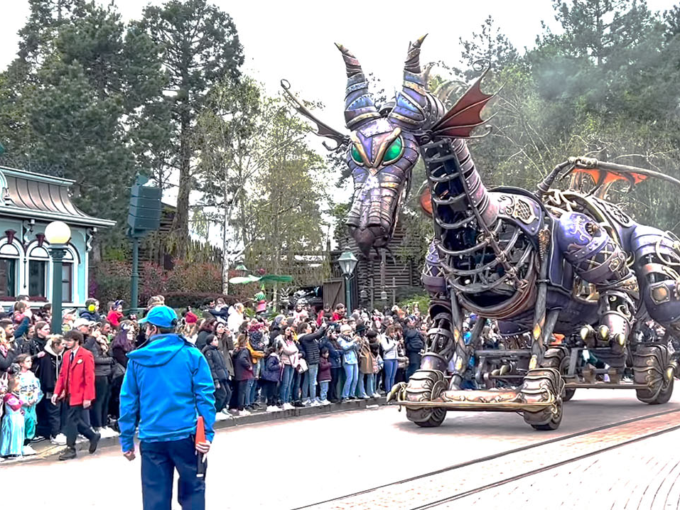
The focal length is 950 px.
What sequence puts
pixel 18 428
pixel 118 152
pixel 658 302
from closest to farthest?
pixel 18 428, pixel 658 302, pixel 118 152

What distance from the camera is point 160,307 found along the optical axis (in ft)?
22.8

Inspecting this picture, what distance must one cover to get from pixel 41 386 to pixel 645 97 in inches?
1434

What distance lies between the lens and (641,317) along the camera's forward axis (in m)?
15.6

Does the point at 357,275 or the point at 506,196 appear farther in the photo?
the point at 357,275

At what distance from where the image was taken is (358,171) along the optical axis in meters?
11.8

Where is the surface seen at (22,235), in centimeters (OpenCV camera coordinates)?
(-939, -58, 2881)

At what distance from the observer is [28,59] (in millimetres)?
48308

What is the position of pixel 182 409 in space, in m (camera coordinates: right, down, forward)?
(-1.10, 1.08, 6.73)

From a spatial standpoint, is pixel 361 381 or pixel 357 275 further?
pixel 357 275

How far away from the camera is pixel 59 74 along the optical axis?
40.3 metres

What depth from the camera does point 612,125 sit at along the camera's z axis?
41.5m

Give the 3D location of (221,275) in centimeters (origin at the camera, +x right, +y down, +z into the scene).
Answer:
(-485, 86, 3932)

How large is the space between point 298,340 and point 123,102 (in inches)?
1048

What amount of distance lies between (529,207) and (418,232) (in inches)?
1183

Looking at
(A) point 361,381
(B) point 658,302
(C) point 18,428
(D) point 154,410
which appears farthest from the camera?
(A) point 361,381

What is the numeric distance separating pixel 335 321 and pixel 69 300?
1336 cm

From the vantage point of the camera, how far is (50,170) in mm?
30948

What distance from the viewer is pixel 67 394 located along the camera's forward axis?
39.6 ft

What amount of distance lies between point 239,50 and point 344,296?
1330cm

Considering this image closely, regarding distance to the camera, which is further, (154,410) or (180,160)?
(180,160)

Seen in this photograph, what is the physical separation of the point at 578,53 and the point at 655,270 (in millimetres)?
34925

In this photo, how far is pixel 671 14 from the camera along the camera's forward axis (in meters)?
50.1
